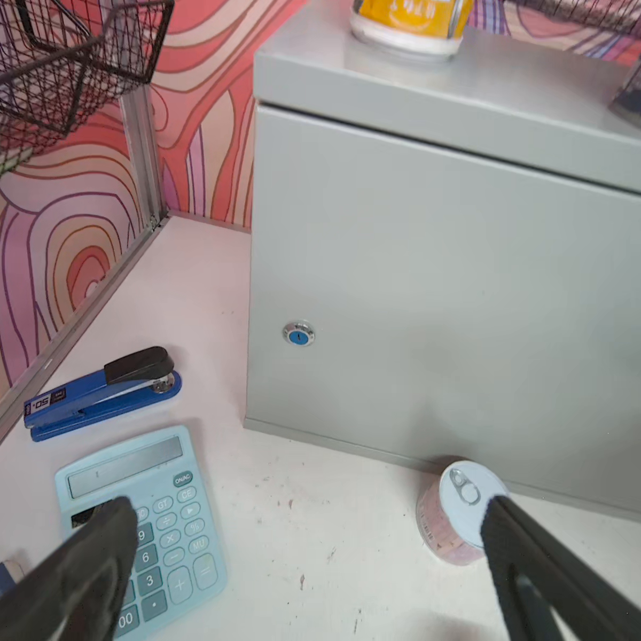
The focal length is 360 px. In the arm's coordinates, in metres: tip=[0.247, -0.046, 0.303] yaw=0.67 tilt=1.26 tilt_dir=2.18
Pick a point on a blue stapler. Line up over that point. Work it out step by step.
Blue stapler: pixel (137, 381)
Going straight down, the gripper lands: below the picture
Error right in the picture ≈ -0.138 m
Error up in the picture ≈ 0.201 m
Picture right, in the arm's axes = (cos(yaw), sin(yaw)) = (cos(0.67), sin(0.67)) = (0.784, 0.621)
Picture up, in the arm's axes = (-sin(yaw), cos(yaw)) = (-0.621, 0.784)
Move = error right × picture right + error up × picture up = -0.138 × (0.784, 0.621) + 0.201 × (-0.621, 0.784) = (-0.233, 0.072) m
Target = tip + move = (0.247, -0.046) + (-0.233, 0.072) = (0.014, 0.026) m
Length of the move = √((-0.233)² + 0.072²) = 0.244 m
Lined up before the move (within 0.02 m)? 0.244 ≥ 0.02, so no
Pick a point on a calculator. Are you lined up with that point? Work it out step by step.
Calculator: pixel (147, 468)
Going straight down, the gripper lands: below the picture
Error right in the picture ≈ -0.103 m
Error up in the picture ≈ 0.119 m
Picture right, in the arm's axes = (cos(yaw), sin(yaw)) = (cos(0.67), sin(0.67)) = (0.784, 0.621)
Picture up, in the arm's axes = (-sin(yaw), cos(yaw)) = (-0.621, 0.784)
Move = error right × picture right + error up × picture up = -0.103 × (0.784, 0.621) + 0.119 × (-0.621, 0.784) = (-0.155, 0.029) m
Target = tip + move = (0.247, -0.046) + (-0.155, 0.029) = (0.092, -0.017) m
Length of the move = √((-0.155)² + 0.029²) = 0.158 m
Lined up (within 0.02 m)? 0.158 ≥ 0.02, so no
